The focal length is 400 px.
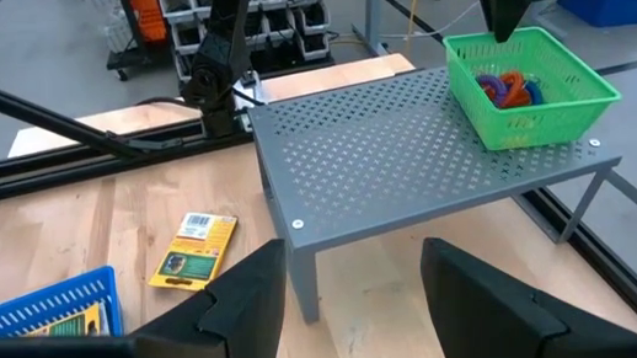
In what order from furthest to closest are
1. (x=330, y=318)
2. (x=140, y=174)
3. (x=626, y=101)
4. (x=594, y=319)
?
(x=626, y=101) → (x=140, y=174) → (x=330, y=318) → (x=594, y=319)

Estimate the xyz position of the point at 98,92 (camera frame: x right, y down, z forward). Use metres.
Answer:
(-1.318, -0.517, 2.365)

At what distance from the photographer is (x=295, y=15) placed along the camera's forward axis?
215.7cm

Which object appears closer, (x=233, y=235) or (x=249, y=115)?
(x=249, y=115)

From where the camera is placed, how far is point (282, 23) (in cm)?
218.2

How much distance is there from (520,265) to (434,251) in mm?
408

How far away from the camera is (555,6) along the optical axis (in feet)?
9.62

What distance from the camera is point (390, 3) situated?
3.14 metres

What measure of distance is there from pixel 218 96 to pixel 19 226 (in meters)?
0.33

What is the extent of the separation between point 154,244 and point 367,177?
29.7 centimetres

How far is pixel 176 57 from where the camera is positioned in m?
2.15

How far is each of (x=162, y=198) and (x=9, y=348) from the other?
560mm

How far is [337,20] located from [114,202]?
267.9 cm

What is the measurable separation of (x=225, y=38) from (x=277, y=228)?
25.8 cm

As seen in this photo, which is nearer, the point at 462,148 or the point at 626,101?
the point at 462,148

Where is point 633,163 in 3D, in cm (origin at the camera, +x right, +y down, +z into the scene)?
(135.9, -6.9, 171.2)

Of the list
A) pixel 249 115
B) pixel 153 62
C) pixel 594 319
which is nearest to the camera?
pixel 594 319

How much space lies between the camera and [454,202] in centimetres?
33.9

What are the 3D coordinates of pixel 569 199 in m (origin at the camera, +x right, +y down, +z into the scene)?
(0.351, 0.029, 0.554)

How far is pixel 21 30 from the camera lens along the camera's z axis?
10.424 feet

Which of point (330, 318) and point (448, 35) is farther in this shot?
point (448, 35)

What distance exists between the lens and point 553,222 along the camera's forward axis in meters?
0.47

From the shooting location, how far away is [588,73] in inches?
14.67
